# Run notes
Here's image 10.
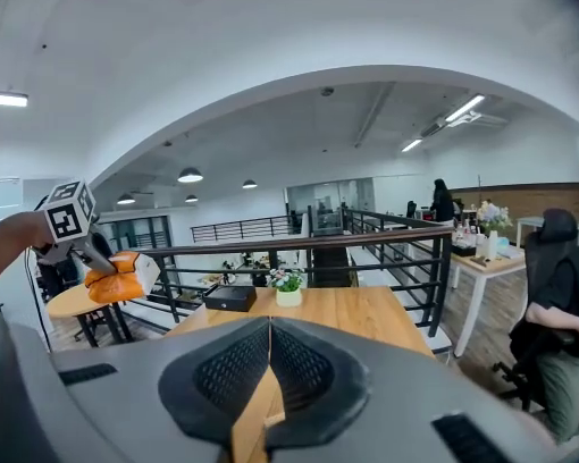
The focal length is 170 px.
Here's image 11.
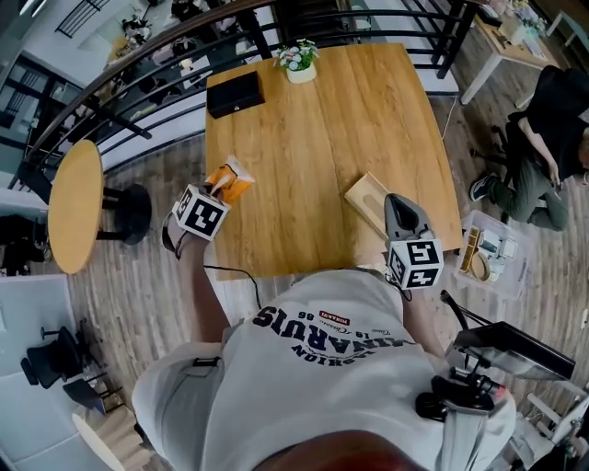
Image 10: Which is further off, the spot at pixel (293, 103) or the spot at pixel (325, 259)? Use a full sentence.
Of the spot at pixel (293, 103) and the spot at pixel (325, 259), the more remote from the camera is the spot at pixel (325, 259).
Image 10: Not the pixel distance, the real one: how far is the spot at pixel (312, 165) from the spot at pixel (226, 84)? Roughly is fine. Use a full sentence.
Taking depth into account, the spot at pixel (312, 165) and the spot at pixel (226, 84) are 18 ft apart.
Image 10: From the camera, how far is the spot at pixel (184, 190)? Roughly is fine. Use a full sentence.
The spot at pixel (184, 190) appears at a camera distance of 21 ft.
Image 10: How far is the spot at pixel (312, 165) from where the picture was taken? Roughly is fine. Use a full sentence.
The depth at the spot at pixel (312, 165) is 20 ft.
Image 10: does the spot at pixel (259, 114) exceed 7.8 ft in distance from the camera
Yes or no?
Yes
